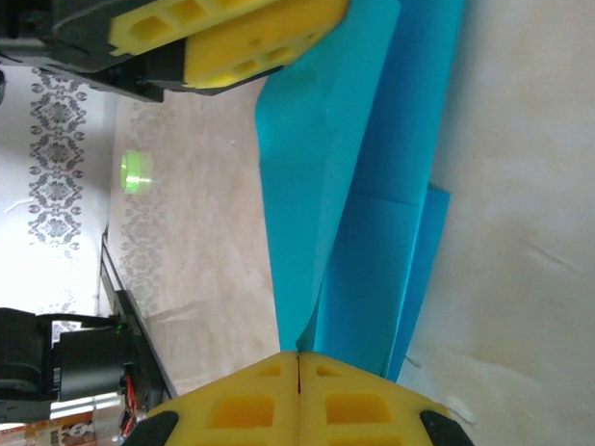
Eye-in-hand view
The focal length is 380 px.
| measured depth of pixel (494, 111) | 8.1 centimetres |
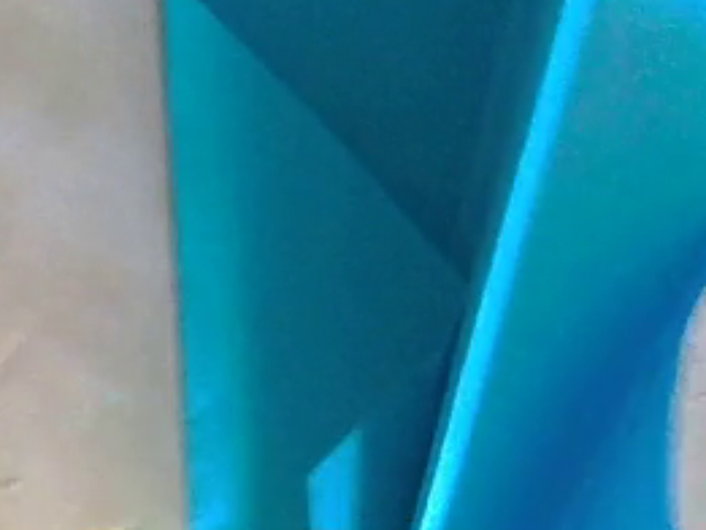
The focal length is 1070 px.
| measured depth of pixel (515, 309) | 14.5 centimetres |
